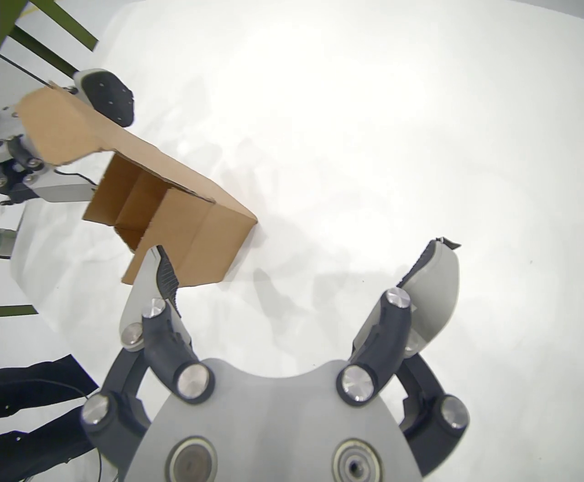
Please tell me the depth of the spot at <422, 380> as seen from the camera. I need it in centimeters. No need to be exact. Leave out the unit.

8

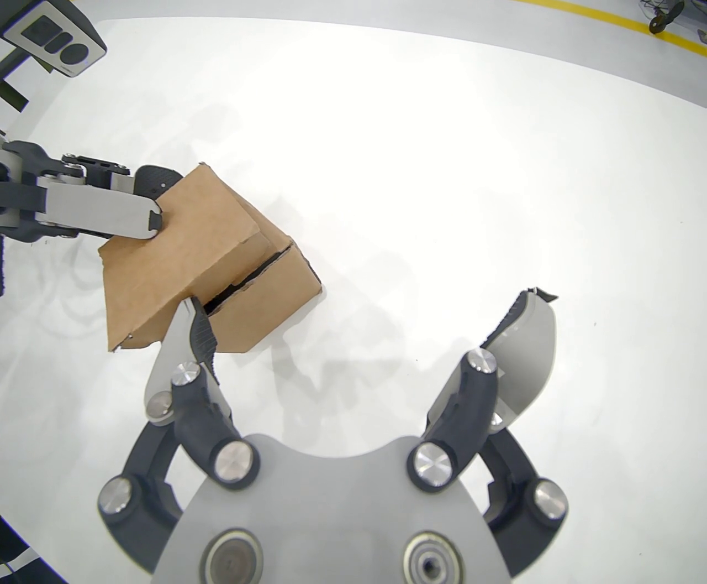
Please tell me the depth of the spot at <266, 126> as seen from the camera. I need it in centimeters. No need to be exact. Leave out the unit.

26

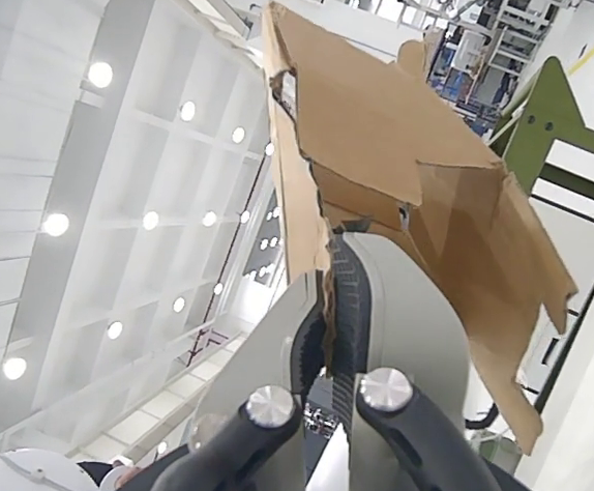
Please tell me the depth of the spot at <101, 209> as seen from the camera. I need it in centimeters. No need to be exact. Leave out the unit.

528

